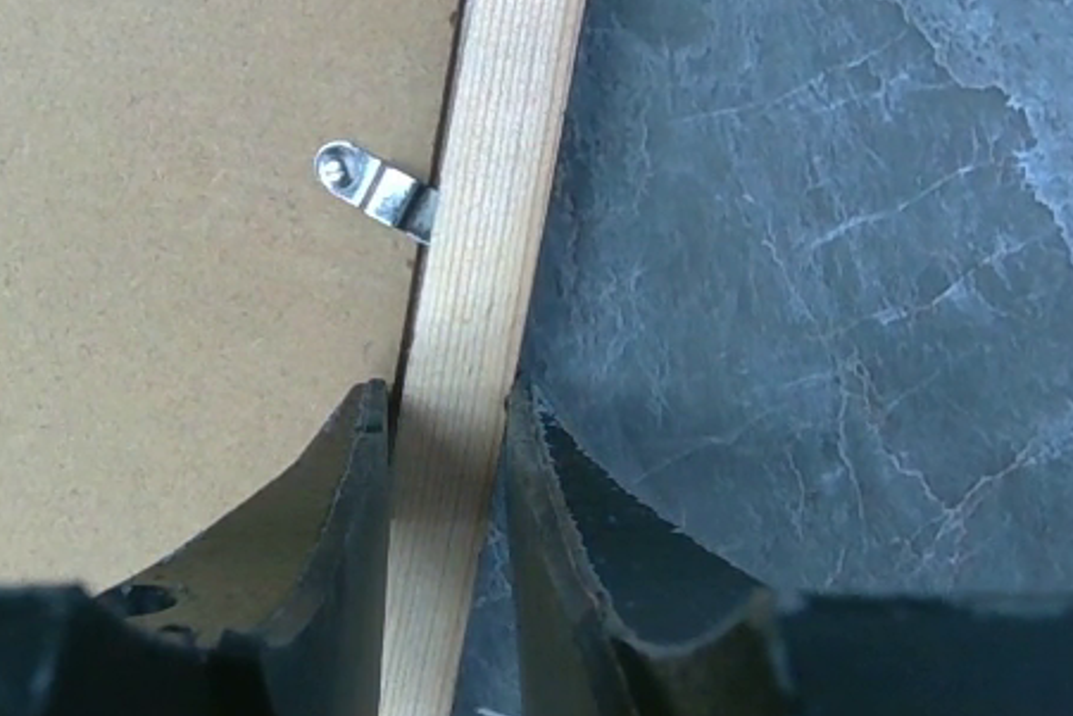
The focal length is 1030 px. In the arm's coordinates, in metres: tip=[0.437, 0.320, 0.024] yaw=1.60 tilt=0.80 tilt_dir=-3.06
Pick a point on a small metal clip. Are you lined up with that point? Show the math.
Small metal clip: pixel (377, 186)
Going straight down, the gripper lands at: (454, 392)
Error right in the image ≈ -0.011 m
Error up in the image ≈ 0.031 m
Image right, in the arm's axes = (cos(yaw), sin(yaw)) = (cos(1.60), sin(1.60)) = (-0.029, 1.000)
Image up, in the arm's axes = (-sin(yaw), cos(yaw)) = (-1.000, -0.029)
Move = error right * image right + error up * image up = -0.011 * (-0.029, 1.000) + 0.031 * (-1.000, -0.029) = (-0.031, -0.012) m
Goal = tip + move = (0.437, 0.320) + (-0.031, -0.012) = (0.406, 0.308) m
Distance to move = sqrt((-0.031)^2 + (-0.012)^2) = 0.033 m
Lined up (within 0.02 m)? 0.033 >= 0.02, so no
